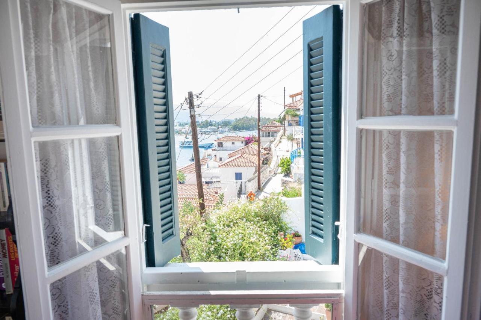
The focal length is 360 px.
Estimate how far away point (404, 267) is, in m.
1.39
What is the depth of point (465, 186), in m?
1.21
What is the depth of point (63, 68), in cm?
135.6
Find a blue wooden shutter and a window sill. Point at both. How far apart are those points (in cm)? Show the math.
Blue wooden shutter: pixel (321, 132), depth ≈ 169.0 cm
Window sill: pixel (242, 276), depth ≈ 171.1 cm
Offset across the image ≈ 77.5 cm
Depth offset = 171.1 - 169.0 = 2.1 cm
Total distance = √(offset across the image² + depth offset²) = √(77.5² + 2.1²) = 77.5 cm
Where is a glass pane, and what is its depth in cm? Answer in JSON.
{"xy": [79, 195], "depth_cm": 140.5}
